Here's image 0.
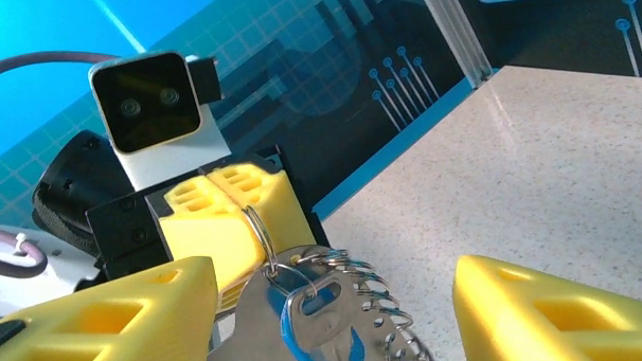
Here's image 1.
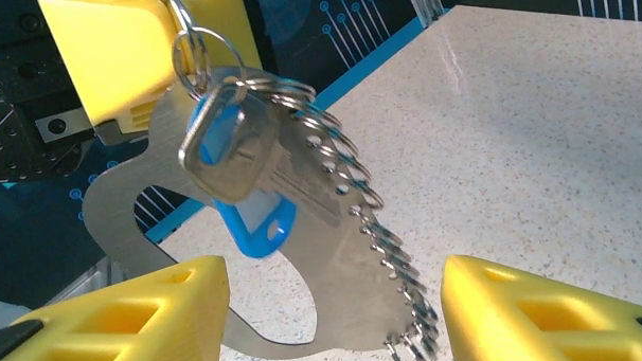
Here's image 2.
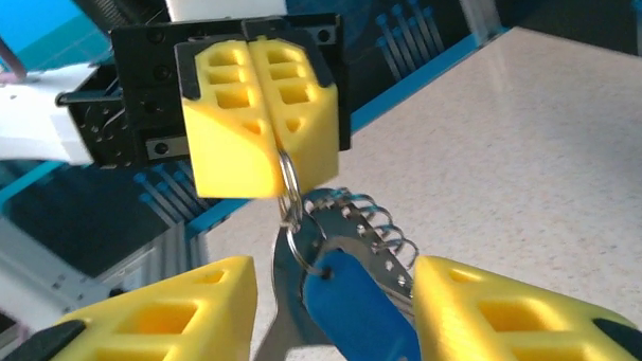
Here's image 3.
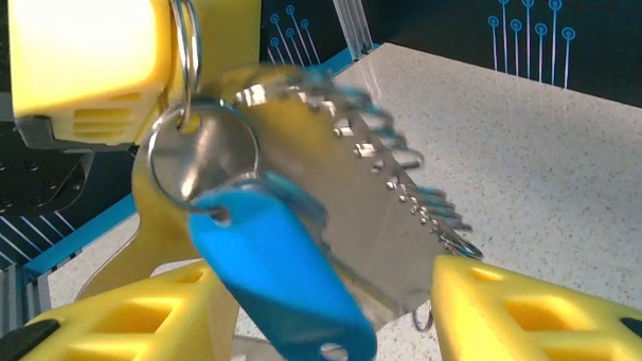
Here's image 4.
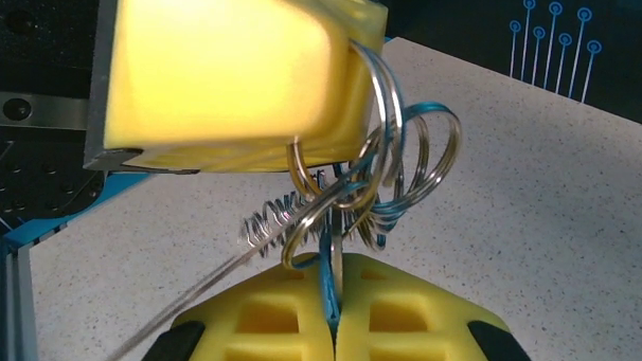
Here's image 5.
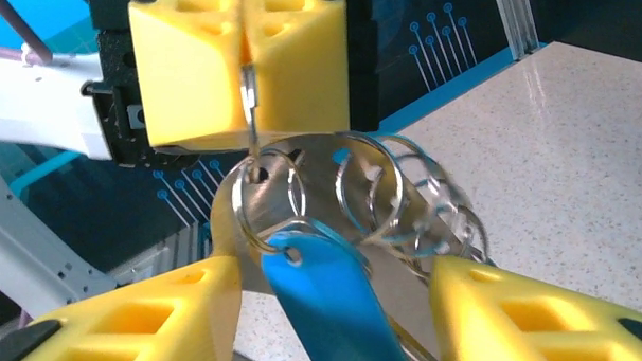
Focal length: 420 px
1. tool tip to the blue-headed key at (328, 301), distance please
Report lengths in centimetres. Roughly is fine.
Close to 1 cm.
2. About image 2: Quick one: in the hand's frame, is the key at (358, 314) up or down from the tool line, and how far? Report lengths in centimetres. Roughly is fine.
Shift 3 cm down to line up.
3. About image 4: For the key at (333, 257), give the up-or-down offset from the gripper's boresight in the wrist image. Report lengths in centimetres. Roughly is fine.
It's 2 cm up.
